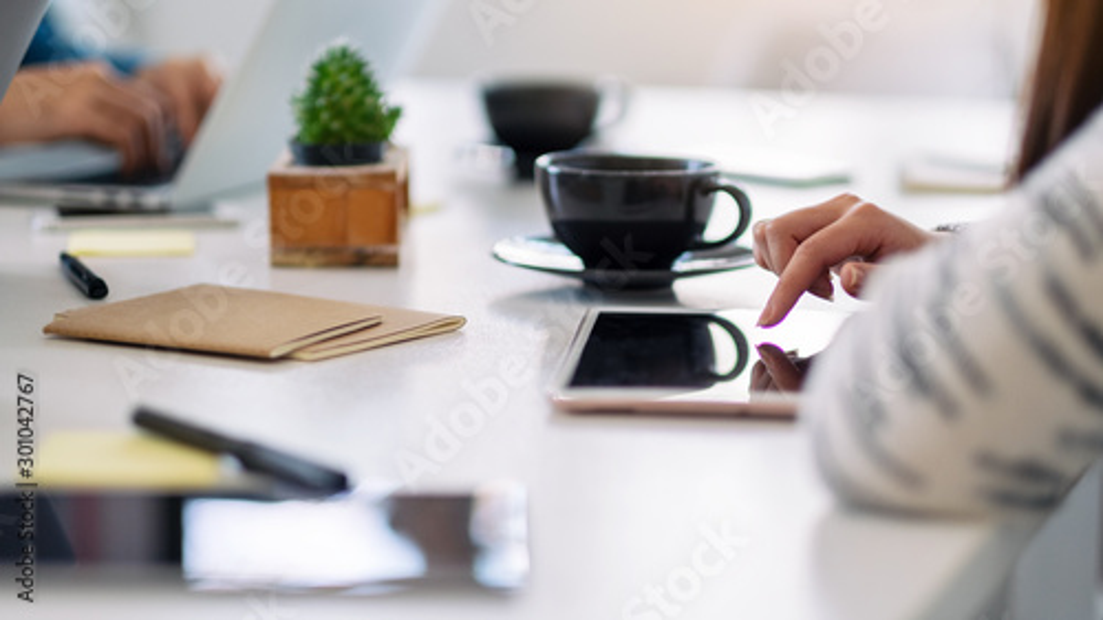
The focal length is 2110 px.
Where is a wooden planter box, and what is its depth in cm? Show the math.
Pixel: (338, 212)
Opposite edges: (270, 226), (409, 199)
Size in pixels = sqrt((409 - 270)**2 + (226 - 199)**2) = 142 px
True size ~ 8.7 cm
Depth = focal length * true size / size in pixels = 2110 * 8.7 / 142 = 129.3 cm
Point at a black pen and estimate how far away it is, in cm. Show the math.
Pixel: (245, 453)
Opposite edges: (135, 415), (347, 488)
Size in pixels = sqrt((347 - 135)**2 + (488 - 415)**2) = 224 px
True size ~ 9.4 cm
Depth = focal length * true size / size in pixels = 2110 * 9.4 / 224 = 88.5 cm
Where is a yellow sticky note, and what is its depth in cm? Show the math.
Pixel: (122, 462)
Opposite edges: (38, 457), (219, 468)
Size in pixels = sqrt((219 - 38)**2 + (468 - 457)**2) = 181 px
True size ~ 7.7 cm
Depth = focal length * true size / size in pixels = 2110 * 7.7 / 181 = 89.8 cm
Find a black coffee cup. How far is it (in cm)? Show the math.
Pixel: (634, 206)
Opposite edges: (543, 199), (748, 217)
Size in pixels = sqrt((748 - 543)**2 + (217 - 199)**2) = 206 px
True size ~ 12.0 cm
Depth = focal length * true size / size in pixels = 2110 * 12.0 / 206 = 122.9 cm
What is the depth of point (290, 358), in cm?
106.1
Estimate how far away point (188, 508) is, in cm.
86.2
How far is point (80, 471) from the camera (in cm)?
89.3
